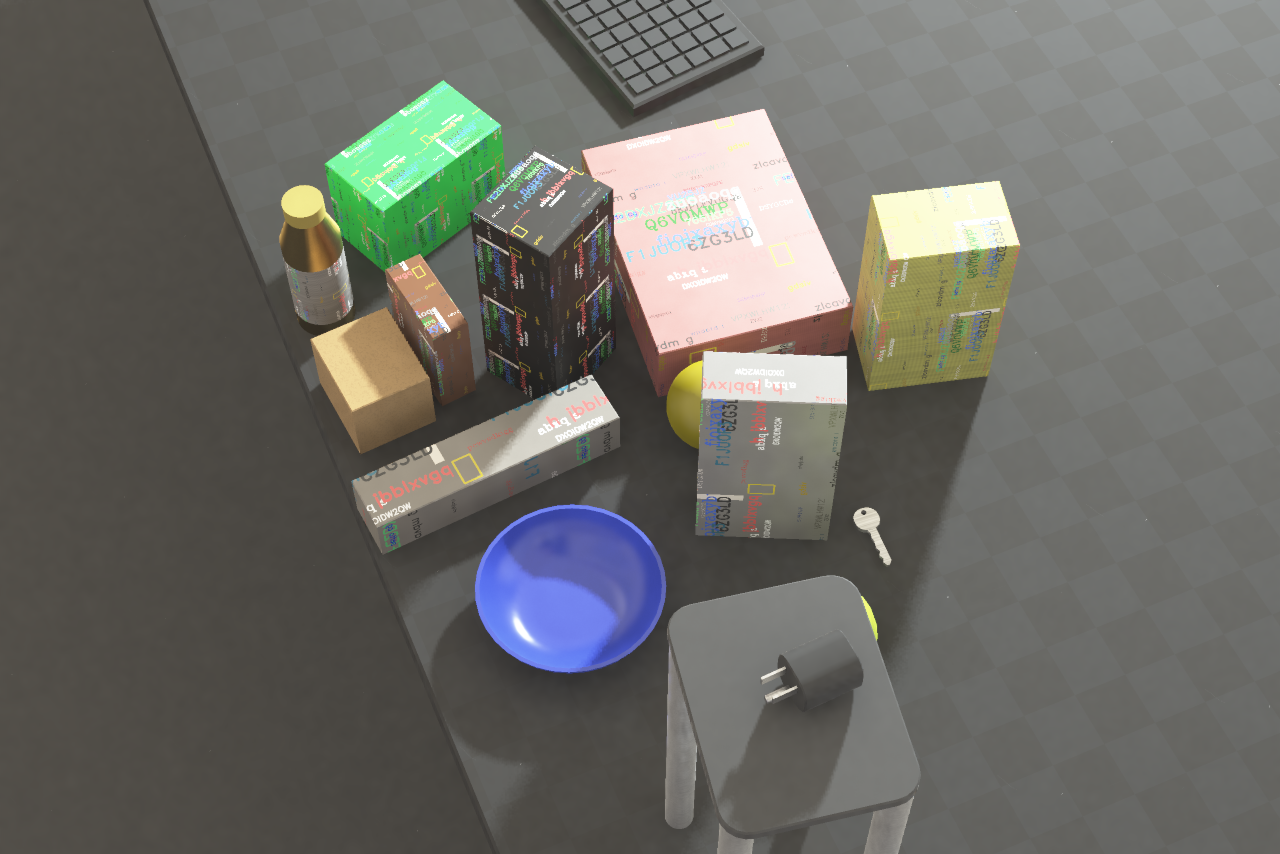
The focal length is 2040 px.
Let me know the depth of the surface at (x=313, y=434). Round it.
Answer:
7 ft.
If I'm looking through this camera, how far away is the box at (x=545, y=274)? Round it.
Answer:
5 ft.
Find the depth of the plug at (x=817, y=671). Round it.
Answer:
4 ft.
Checking: how far is the surface at (x=784, y=206) from my camera right now? Round it.
Answer:
5 ft.
The surface at (x=208, y=539) further away than the surface at (x=758, y=152)?
Answer:
Yes.
Is it the surface at (x=1143, y=6) or the key at (x=871, y=527) that's farther from the camera?
Answer:
The surface at (x=1143, y=6).
Looking at this photo, what's the depth of the surface at (x=727, y=257)? Round it.
Answer:
5 ft.
